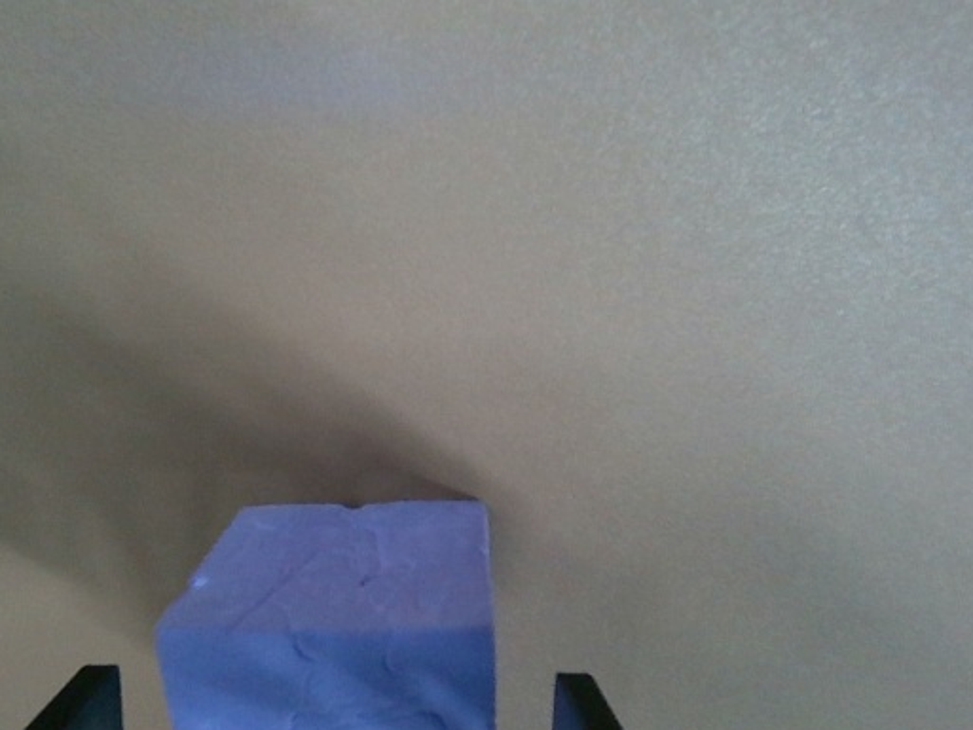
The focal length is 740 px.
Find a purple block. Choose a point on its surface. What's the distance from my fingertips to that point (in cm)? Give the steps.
Where the fingertips would meet: pixel (339, 708), depth ≈ 16.4 cm
Purple block: pixel (327, 641), depth ≈ 12.1 cm
Ahead = object depth - fingertip depth = 12.1 - 16.4 = -4.3 cm
Right of the fingertips ≈ 0.1 cm
Down from the fingertips ≈ -2.7 cm
Distance = sqrt(ahead^2 + right^2 + down^2) = sqrt((-4.3)^2 + 0.1^2 + (-2.7)^2) = 5.1 cm
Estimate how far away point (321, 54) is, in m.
0.139
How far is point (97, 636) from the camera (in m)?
0.202
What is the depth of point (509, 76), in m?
0.138
